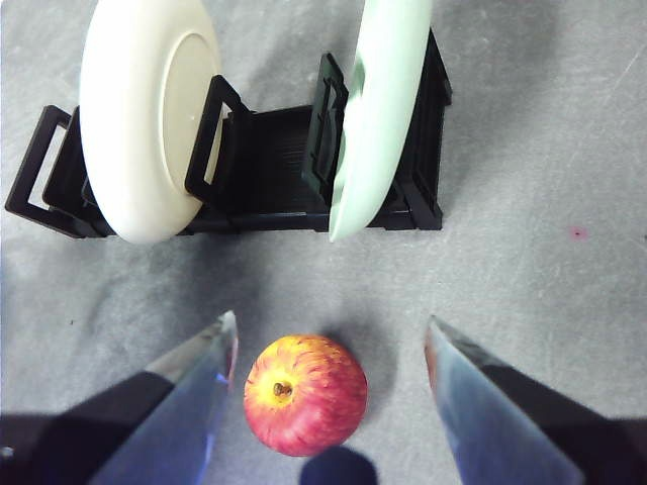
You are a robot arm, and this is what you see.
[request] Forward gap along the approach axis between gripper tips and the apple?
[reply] 95 millimeters
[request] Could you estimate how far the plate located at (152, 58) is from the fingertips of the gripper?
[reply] 219 millimeters
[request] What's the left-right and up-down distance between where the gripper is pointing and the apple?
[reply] 14 millimeters left, then 98 millimeters down
